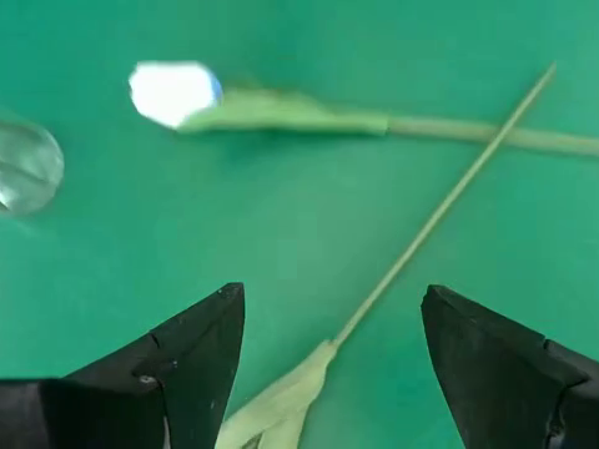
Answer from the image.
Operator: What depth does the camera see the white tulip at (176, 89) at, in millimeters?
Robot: Around 219 millimeters.
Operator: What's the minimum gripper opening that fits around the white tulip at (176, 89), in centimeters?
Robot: Around 4.9 centimeters.
